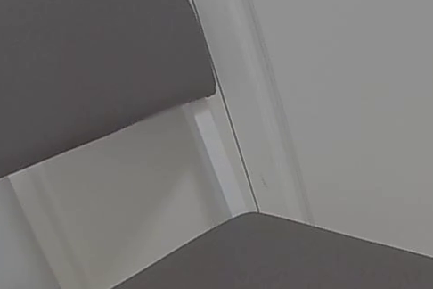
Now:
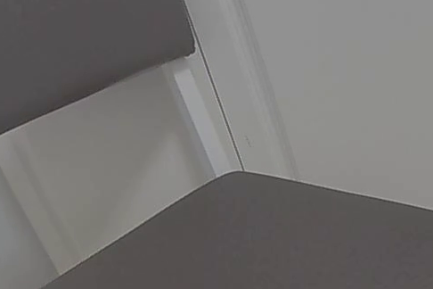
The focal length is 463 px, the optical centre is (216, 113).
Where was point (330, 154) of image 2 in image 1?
[345, 197]
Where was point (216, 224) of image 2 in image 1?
[231, 266]
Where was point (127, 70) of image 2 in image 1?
[149, 110]
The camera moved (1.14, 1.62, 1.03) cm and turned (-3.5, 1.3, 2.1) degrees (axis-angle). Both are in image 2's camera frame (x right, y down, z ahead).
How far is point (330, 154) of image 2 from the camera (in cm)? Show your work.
Match in image 1: (345, 197)
Lens distortion: small
Corrected for the turn = (345, 197) rotated by (3.5, -1.3, -2.1) degrees = (335, 163)
Shift in y = 163 - 154 = 9 px, too small to triangulate
Estimated depth ≈ 65.2 cm
